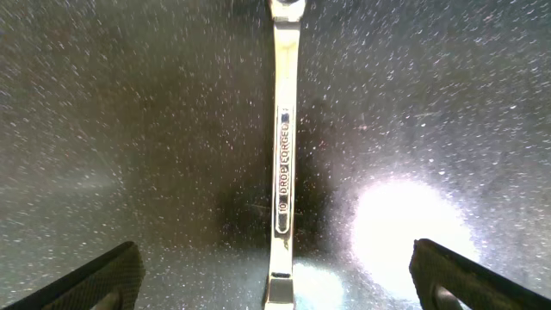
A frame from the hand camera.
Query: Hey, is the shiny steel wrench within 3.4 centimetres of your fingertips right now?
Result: Nope
